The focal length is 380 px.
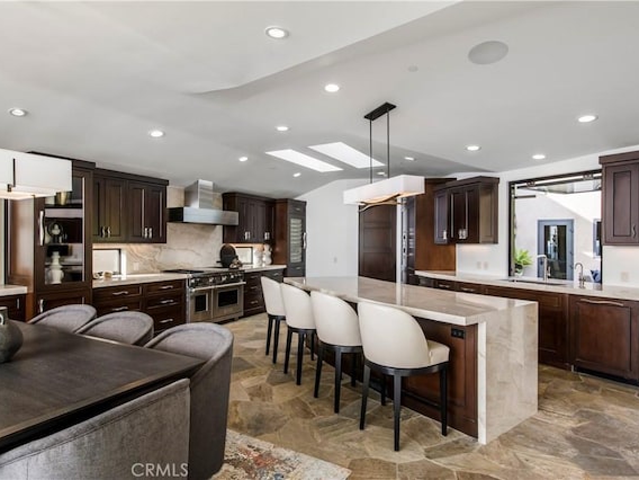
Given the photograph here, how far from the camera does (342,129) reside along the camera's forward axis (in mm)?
4207

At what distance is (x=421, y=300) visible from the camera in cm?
309

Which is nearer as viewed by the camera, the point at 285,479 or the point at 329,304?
the point at 285,479

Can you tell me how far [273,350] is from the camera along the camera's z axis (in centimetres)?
432

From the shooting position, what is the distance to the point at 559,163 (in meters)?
4.84

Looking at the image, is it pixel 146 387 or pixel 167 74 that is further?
pixel 167 74

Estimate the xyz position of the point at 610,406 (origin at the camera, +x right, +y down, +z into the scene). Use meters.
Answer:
(2.40, 1.37, 3.16)

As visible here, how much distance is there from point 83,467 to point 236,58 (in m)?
2.37

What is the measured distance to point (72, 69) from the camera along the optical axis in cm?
275

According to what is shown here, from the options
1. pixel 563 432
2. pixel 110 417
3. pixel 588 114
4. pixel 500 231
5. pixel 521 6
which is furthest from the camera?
pixel 500 231

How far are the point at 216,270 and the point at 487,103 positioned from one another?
15.0 ft

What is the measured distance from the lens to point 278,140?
15.7 ft

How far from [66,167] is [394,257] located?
5955 millimetres

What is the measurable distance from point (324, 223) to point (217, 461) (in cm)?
632

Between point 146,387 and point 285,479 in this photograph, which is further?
point 285,479

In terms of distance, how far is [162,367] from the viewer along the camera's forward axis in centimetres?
169

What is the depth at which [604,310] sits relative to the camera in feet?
12.3

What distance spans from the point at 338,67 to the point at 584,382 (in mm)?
3704

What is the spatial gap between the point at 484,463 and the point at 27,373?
8.10 feet

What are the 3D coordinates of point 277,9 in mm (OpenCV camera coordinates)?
(-222, -1211, 2014)

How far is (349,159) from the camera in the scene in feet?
19.9

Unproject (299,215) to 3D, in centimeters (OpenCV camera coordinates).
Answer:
(-41, -51, 802)

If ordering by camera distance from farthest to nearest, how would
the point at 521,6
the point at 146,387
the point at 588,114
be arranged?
the point at 588,114 > the point at 521,6 > the point at 146,387
